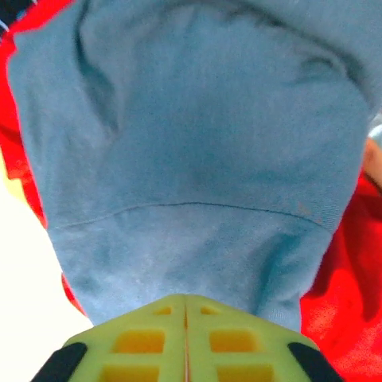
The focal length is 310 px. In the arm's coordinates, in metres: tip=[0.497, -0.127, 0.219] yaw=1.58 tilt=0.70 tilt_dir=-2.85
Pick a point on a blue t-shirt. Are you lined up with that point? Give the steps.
Blue t-shirt: pixel (196, 135)
Spot straight below the gripper: (209, 294)
Error right in the picture ≈ -0.003 m
Error up in the picture ≈ 0.072 m
Picture right, in the arm's axes = (cos(yaw), sin(yaw)) = (cos(1.58), sin(1.58)) = (-0.009, 1.000)
Picture up, in the arm's axes = (-sin(yaw), cos(yaw)) = (-1.000, -0.009)
Move = error right × picture right + error up × picture up = -0.003 × (-0.009, 1.000) + 0.072 × (-1.000, -0.009) = (-0.072, -0.004) m
New position = tip + move = (0.497, -0.127) + (-0.072, -0.004) = (0.425, -0.131) m
Distance to move = √((-0.072)² + (-0.004)²) = 0.072 m
Lined up (within 0.02 m)? 0.072 ≥ 0.02, so no
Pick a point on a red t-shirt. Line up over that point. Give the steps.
Red t-shirt: pixel (370, 295)
Spot straight below the gripper: (209, 294)
Error right in the picture ≈ 0.064 m
Error up in the picture ≈ 0.000 m
Picture right, in the arm's axes = (cos(yaw), sin(yaw)) = (cos(1.58), sin(1.58)) = (-0.009, 1.000)
Picture up, in the arm's axes = (-sin(yaw), cos(yaw)) = (-1.000, -0.009)
Move = error right × picture right + error up × picture up = 0.064 × (-0.009, 1.000) + 0.000 × (-1.000, -0.009) = (-0.001, 0.064) m
New position = tip + move = (0.497, -0.127) + (-0.001, 0.064) = (0.496, -0.063) m
Distance to move = √((-0.001)² + 0.064²) = 0.064 m
Lined up before the move (within 0.02 m)? 0.064 ≥ 0.02, so no
